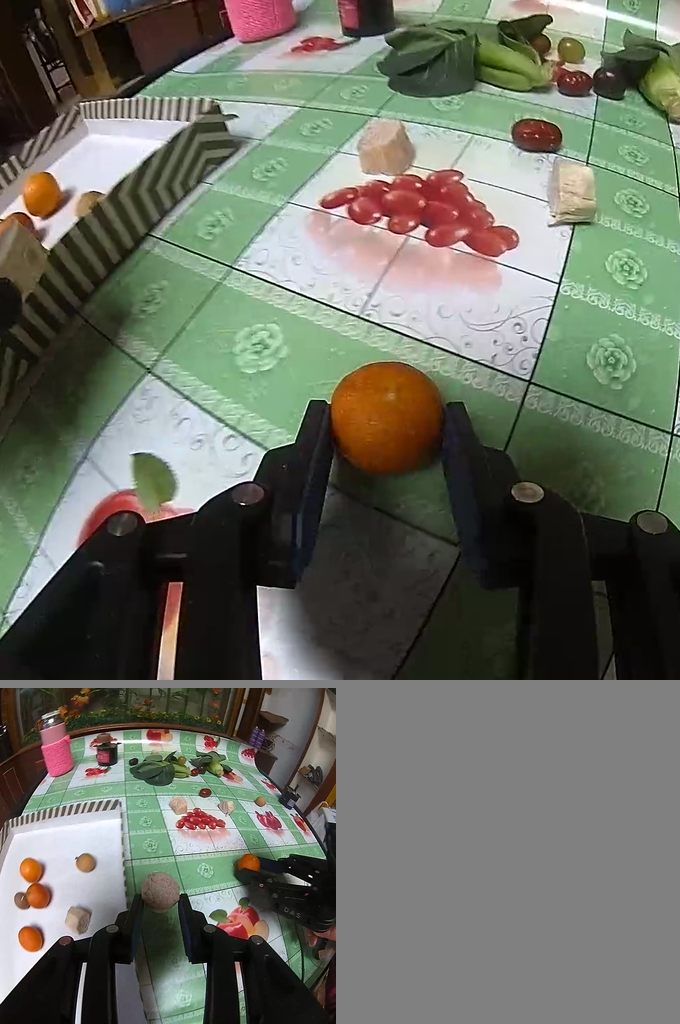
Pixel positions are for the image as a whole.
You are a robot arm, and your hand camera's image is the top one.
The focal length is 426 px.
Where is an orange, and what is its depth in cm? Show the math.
Pixel: (389, 417)
Opposite edges: (386, 360), (386, 474)
Apparent span = 474 - 360 = 114 px
Actual span ≈ 3.2 cm
Distance from the camera = focal length * actual span / apparent span = 426 * 3.2 / 114 = 12.0 cm
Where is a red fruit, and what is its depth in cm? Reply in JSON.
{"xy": [537, 133], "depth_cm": 20.9}
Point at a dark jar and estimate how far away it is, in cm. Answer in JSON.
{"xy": [365, 3], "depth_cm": 34.1}
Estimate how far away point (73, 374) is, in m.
0.156
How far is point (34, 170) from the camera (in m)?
0.279
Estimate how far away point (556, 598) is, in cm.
4.9
